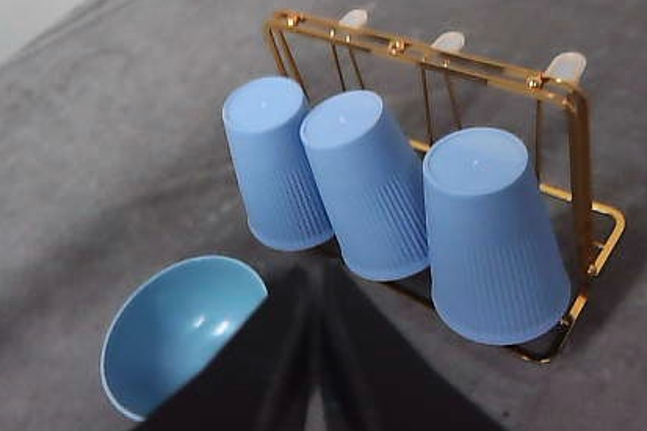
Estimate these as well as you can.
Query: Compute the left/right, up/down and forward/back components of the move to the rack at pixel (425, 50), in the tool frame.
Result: The fingertips will meet the rack at pixel (425, 50) after a gripper-frame move of 6.7 cm right, 4.2 cm down and 30.0 cm forward.
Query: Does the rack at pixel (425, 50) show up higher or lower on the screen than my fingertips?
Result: The rack at pixel (425, 50) is higher in the camera image.
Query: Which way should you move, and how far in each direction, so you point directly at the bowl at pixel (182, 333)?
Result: 9.4 cm left and 26.0 cm down to line up with the bowl at pixel (182, 333).
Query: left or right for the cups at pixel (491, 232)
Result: Easy: right.
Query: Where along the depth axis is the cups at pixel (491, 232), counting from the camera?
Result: Maybe 36.8 cm.
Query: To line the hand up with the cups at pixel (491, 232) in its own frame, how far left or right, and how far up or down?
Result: To center the cups at pixel (491, 232) on the tool axis, the gripper moves 9.3 cm right and 11.6 cm down.
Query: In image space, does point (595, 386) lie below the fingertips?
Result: Yes.
